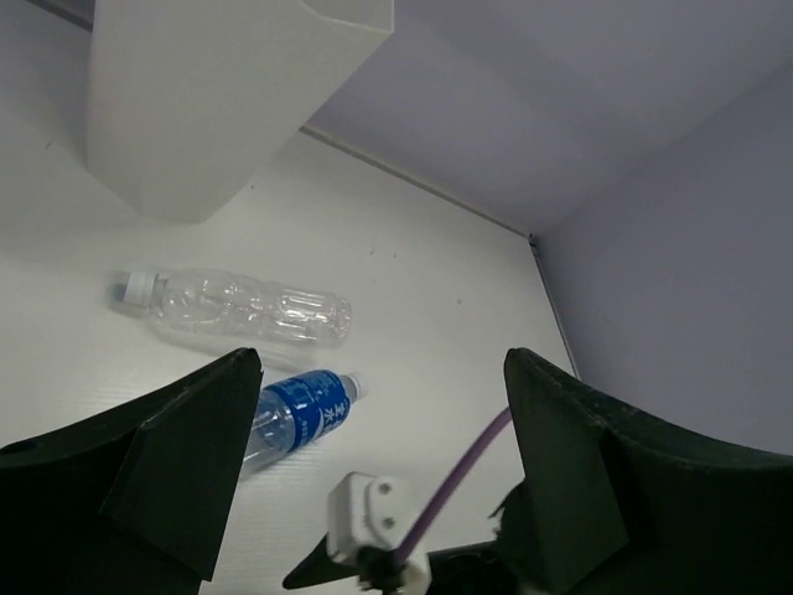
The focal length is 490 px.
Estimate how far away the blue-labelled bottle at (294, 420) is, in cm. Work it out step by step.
Actual size ≈ 6.3 cm
Endpoints: (272, 383), (307, 443)
Size in pixels = √((307 − 272)² + (443 − 383)²) = 69 px
Distance = focal length × actual size / size in pixels = 490 × 6.3 / 69 = 44.7 cm
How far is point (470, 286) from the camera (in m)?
0.820
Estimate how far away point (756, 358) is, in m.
0.743
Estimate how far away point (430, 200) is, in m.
0.879
